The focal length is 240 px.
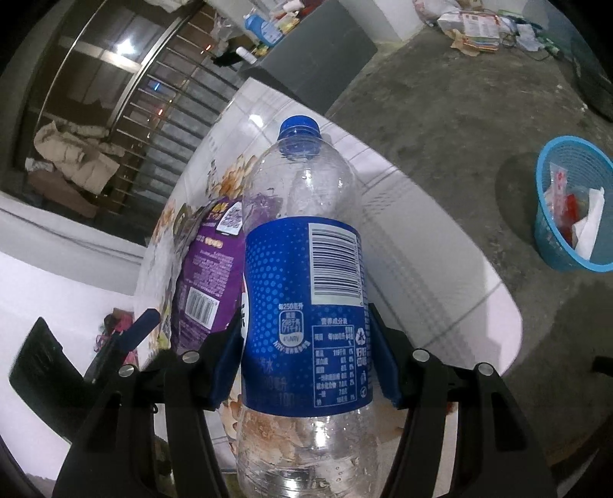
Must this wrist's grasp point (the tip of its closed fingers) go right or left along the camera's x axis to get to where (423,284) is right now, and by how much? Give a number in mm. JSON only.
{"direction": "right", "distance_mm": 61}

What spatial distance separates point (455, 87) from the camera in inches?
21.58

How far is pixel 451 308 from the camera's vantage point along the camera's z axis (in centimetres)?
9.7

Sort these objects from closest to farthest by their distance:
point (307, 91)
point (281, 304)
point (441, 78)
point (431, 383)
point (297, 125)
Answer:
1. point (431, 383)
2. point (281, 304)
3. point (297, 125)
4. point (441, 78)
5. point (307, 91)

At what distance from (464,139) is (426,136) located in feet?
0.422

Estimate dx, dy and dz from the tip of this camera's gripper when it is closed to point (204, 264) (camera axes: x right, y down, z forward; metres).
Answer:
(-0.084, -0.027, 0.055)

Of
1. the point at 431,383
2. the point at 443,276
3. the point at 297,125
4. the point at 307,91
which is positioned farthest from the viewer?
the point at 307,91

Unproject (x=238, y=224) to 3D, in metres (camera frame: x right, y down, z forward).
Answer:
(-0.051, -0.022, 0.178)

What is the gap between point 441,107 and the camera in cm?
58.4

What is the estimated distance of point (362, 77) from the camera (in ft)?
2.855

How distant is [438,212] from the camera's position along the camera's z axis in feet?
0.390

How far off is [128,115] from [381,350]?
8.332 feet

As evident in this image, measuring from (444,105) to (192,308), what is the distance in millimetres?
885

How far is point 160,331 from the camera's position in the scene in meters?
0.356

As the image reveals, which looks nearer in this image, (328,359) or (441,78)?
(328,359)

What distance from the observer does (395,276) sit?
120 millimetres

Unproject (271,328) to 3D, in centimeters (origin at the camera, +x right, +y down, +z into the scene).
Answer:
(-1.1, 2.7, 8.1)

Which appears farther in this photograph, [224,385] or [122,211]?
[122,211]

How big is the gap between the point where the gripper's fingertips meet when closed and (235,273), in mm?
66

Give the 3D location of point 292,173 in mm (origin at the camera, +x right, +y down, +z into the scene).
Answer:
(-5, -36, 102)

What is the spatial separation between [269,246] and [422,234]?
0.275 ft

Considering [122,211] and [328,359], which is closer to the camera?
[328,359]

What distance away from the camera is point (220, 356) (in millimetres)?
77

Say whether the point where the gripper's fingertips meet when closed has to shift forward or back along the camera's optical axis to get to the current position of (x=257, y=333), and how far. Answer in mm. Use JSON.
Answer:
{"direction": "back", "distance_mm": 46}

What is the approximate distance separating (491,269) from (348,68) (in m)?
1.172

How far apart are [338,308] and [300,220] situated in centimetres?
3.7

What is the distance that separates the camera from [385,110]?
742 mm
